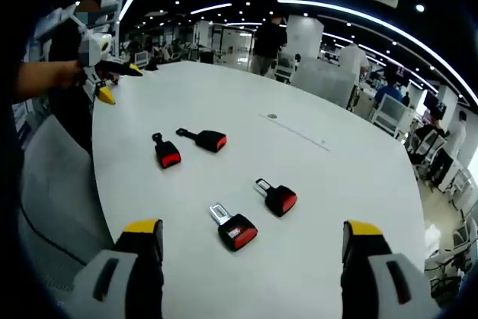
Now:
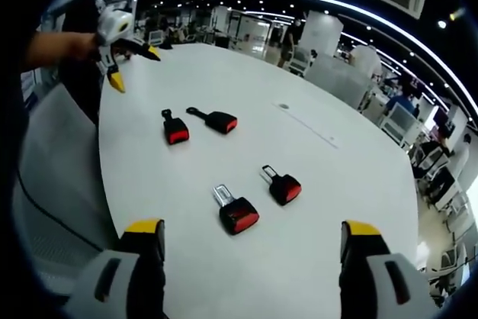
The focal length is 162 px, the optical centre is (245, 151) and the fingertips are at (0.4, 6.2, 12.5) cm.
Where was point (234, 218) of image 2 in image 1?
[233, 235]
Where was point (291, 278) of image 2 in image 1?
[296, 286]
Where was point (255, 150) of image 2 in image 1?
[247, 164]
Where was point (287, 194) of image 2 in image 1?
[283, 205]
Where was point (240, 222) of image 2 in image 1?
[239, 238]
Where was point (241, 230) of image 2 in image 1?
[241, 246]
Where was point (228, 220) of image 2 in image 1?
[227, 237]
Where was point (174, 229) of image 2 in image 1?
[175, 250]
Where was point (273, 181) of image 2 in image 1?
[267, 193]
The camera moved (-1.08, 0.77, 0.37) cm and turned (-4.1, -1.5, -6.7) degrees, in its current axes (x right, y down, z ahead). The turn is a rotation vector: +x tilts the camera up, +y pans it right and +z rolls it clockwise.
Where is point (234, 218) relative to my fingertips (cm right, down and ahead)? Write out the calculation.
Same point in image 1: (233, 235)
Lens distortion: small
Without the rotation = (233, 235) rotated by (4.1, 1.5, 6.7) degrees = (229, 219)
Shift in x = 229 − 234 = -5 px, too small to triangulate
Depth ≈ 22.0 cm
Right of the camera ≈ -1.6 cm
Down from the camera ≈ 9.7 cm
Offset = (right, down, depth) − fingertips = (-1.6, 9.7, 22.0) − (0.4, 6.2, 12.5) = (-2.0, 3.5, 9.5) cm
Is that point where the fingertips would close? no
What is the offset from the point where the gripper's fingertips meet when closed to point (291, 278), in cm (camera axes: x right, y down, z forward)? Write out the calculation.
Same point in image 1: (296, 286)
Lens distortion: too large to triangulate
Depth ≈ 18.1 cm
Right of the camera ≈ 7.0 cm
Down from the camera ≈ 19.3 cm
Offset = (right, down, depth) − fingertips = (7.0, 19.3, 18.1) − (0.4, 6.2, 12.5) = (6.6, 13.1, 5.6) cm
Is that point where the fingertips would close? no
